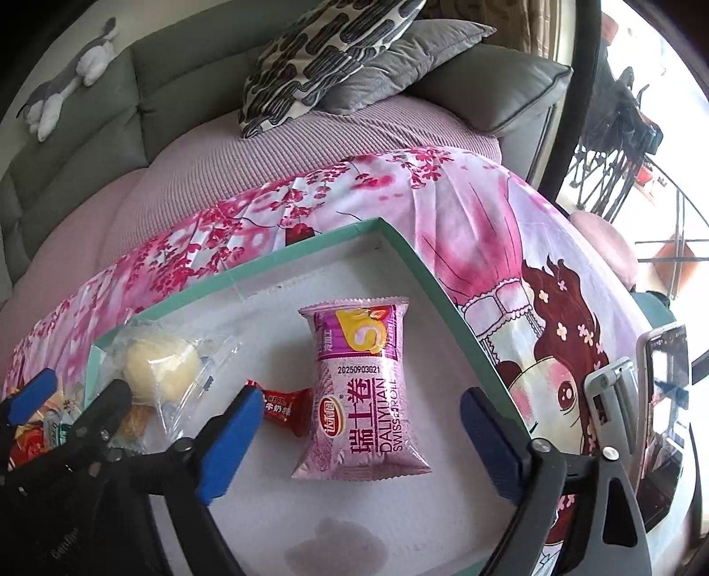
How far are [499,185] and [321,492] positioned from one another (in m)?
0.329

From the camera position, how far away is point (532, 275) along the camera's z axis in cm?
18.8

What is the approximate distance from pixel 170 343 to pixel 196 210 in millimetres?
238

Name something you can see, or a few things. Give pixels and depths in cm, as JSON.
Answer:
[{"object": "Swiss roll", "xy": [361, 395], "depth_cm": 12.0}]

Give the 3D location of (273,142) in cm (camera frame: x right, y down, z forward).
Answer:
(-13.2, -26.0, 34.2)

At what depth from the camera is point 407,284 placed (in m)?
0.185

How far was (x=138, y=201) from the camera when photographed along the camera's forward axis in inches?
13.49

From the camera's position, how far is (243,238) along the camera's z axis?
0.783 feet

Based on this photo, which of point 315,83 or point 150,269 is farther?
point 315,83

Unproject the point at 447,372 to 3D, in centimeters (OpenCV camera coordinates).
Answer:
(5.3, 3.6, 15.5)

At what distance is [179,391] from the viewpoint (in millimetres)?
137

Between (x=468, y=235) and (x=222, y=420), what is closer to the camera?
(x=222, y=420)

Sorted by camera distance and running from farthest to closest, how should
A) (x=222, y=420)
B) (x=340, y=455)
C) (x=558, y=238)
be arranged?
1. (x=558, y=238)
2. (x=340, y=455)
3. (x=222, y=420)

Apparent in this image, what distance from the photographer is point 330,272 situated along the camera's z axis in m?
0.207

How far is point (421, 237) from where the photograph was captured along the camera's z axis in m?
0.219

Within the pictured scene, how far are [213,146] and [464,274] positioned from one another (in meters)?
0.468

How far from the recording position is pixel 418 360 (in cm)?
16.2

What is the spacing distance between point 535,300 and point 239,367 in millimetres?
220
